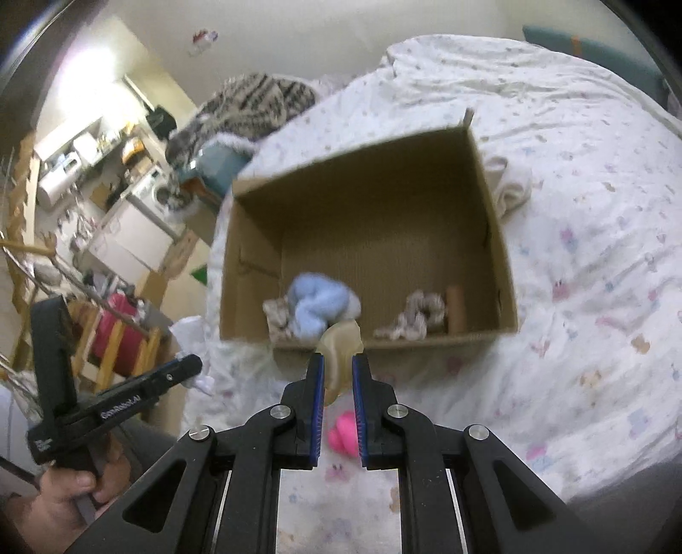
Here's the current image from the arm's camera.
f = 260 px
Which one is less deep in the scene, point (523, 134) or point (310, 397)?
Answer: point (310, 397)
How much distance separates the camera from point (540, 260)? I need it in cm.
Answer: approximately 23.5cm
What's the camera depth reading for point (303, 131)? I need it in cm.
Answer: approximately 71.1cm
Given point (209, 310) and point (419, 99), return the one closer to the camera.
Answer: point (209, 310)
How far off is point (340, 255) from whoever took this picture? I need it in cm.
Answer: approximately 33.5cm
